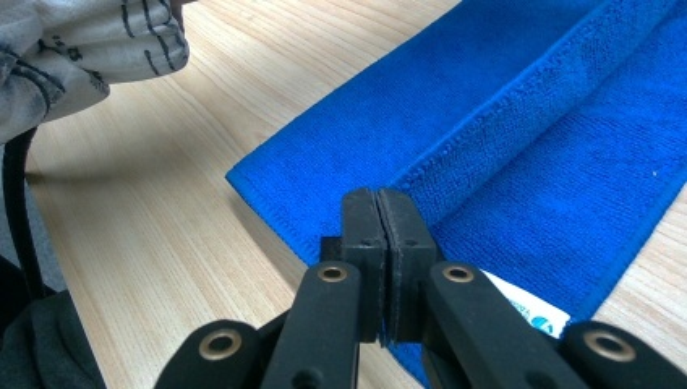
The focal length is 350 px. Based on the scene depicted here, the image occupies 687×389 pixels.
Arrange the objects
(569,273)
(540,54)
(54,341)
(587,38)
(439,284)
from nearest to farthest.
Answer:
(439,284)
(569,273)
(587,38)
(540,54)
(54,341)

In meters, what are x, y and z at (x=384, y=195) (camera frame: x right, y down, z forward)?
(0.012, 0.000, 0.100)

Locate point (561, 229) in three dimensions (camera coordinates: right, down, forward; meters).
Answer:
(0.093, 0.015, 0.149)

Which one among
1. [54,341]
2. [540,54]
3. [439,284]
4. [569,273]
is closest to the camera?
[439,284]

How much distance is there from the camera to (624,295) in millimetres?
136

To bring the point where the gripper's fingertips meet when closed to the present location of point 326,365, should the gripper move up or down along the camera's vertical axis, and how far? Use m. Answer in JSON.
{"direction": "down", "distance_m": 0.017}

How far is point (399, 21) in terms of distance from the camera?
253mm

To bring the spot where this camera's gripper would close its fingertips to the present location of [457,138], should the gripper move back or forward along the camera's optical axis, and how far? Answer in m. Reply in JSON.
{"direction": "forward", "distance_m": 0.019}

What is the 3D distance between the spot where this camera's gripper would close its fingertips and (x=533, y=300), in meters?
0.071

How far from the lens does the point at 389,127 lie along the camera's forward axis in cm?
19.9

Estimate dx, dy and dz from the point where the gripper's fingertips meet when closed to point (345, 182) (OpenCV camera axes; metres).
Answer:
(-0.007, -0.013, 0.071)

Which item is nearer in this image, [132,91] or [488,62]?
[488,62]

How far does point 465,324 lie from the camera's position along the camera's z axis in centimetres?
5.6

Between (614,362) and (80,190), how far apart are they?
0.274 m

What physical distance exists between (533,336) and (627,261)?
0.125 metres

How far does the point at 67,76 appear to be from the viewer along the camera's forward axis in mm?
166

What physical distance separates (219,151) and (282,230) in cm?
8.0

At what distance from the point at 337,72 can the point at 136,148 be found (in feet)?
0.475

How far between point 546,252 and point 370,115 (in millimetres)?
115

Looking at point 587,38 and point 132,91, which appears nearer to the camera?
point 587,38

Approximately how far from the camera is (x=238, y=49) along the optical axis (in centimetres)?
27.3

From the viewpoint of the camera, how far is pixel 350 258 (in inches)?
3.03

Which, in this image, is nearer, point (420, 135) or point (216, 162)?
point (420, 135)

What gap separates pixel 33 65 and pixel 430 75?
0.203 m

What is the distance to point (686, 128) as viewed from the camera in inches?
6.55

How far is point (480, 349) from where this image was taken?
51 millimetres

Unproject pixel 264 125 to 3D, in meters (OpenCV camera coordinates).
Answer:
(-0.049, -0.043, 0.224)
